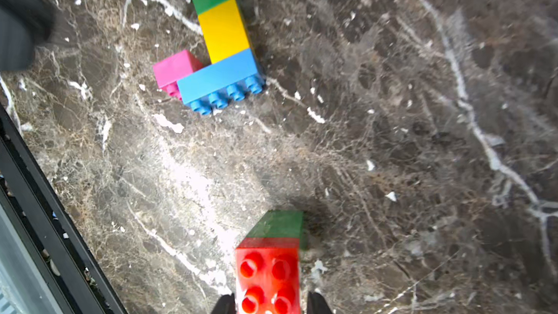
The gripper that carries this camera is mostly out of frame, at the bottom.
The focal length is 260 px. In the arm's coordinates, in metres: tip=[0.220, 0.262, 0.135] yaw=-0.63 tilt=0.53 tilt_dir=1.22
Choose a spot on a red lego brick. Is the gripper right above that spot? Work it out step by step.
Red lego brick: pixel (266, 257)
Where the gripper would land: (277, 278)
Gap right in the image ≈ -0.006 m
Gap up in the image ≈ 0.008 m
Image right, in the arm's axes = (cos(yaw), sin(yaw)) = (cos(-0.63), sin(-0.63)) = (0.808, -0.589)
Image up, in the arm's axes = (-sin(yaw), cos(yaw)) = (0.589, 0.808)
Move = gap right · image right + gap up · image up = -0.006 · (0.808, -0.589) + 0.008 · (0.589, 0.808) = (0.000, 0.010) m
Goal = tip + move = (0.220, 0.262) + (0.000, 0.010) = (0.220, 0.272) m
Distance to move = √(0.000² + 0.010²) = 0.010 m
Lined up (within 0.02 m)? 0.010 < 0.02, so yes
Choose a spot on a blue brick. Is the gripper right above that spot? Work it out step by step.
Blue brick: pixel (218, 83)
Where the gripper would land: (277, 278)
Gap right in the image ≈ -0.055 m
Gap up in the image ≈ 0.109 m
Image right, in the arm's axes = (cos(yaw), sin(yaw)) = (cos(-0.63), sin(-0.63)) = (0.808, -0.589)
Image up, in the arm's axes = (-sin(yaw), cos(yaw)) = (0.589, 0.808)
Move = gap right · image right + gap up · image up = -0.055 · (0.808, -0.589) + 0.109 · (0.589, 0.808) = (0.020, 0.120) m
Goal = tip + move = (0.220, 0.262) + (0.020, 0.120) = (0.240, 0.382) m
Distance to move = √(0.020² + 0.120²) = 0.122 m
Lined up (within 0.02 m)? 0.122 ≥ 0.02, so no
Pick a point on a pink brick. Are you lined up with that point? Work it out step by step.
Pink brick: pixel (180, 64)
Where the gripper would land: (277, 278)
Gap right in the image ≈ -0.087 m
Gap up in the image ≈ 0.124 m
Image right, in the arm's axes = (cos(yaw), sin(yaw)) = (cos(-0.63), sin(-0.63)) = (0.808, -0.589)
Image up, in the arm's axes = (-sin(yaw), cos(yaw)) = (0.589, 0.808)
Move = gap right · image right + gap up · image up = -0.087 · (0.808, -0.589) + 0.124 · (0.589, 0.808) = (0.003, 0.151) m
Goal = tip + move = (0.220, 0.262) + (0.003, 0.151) = (0.223, 0.413) m
Distance to move = √(0.003² + 0.151²) = 0.151 m
Lined up (within 0.02 m)? 0.151 ≥ 0.02, so no
